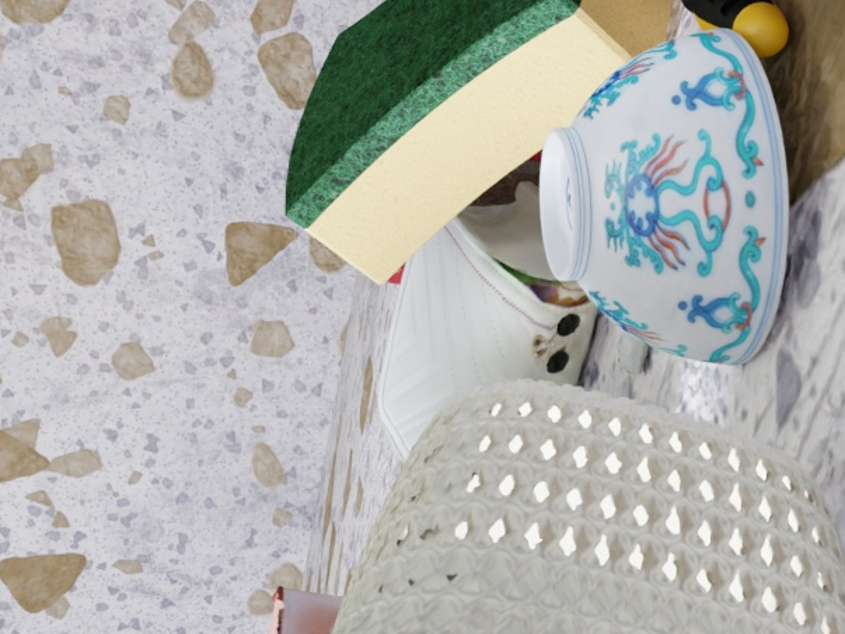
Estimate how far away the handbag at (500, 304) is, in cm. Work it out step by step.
Edge pixels: (378, 416), (598, 313)
Physical size ~ 15.7 cm
Apparent size = sqrt((598 - 378)**2 + (416 - 313)**2) = 243 px
Focal length ~ 1290 px
Distance = focal length * physical size / apparent size = 1290 * 15.7 / 243 = 83.3 cm
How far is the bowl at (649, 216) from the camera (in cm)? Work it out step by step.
Edge pixels: (716, 27), (716, 364)
Physical size ~ 14.3 cm
Apparent size = 364 - 27 = 337 px
Distance = focal length * physical size / apparent size = 1290 * 14.3 / 337 = 54.7 cm
